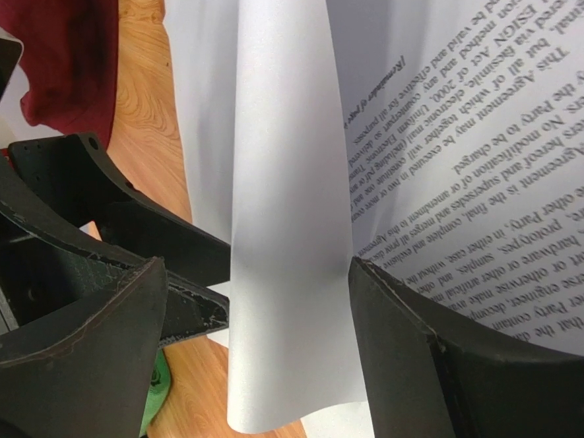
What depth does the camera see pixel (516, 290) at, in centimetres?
roughly 11.7 centimetres
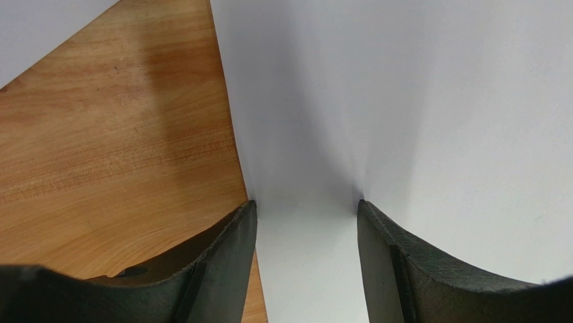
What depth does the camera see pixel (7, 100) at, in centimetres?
roughly 11.5 centimetres
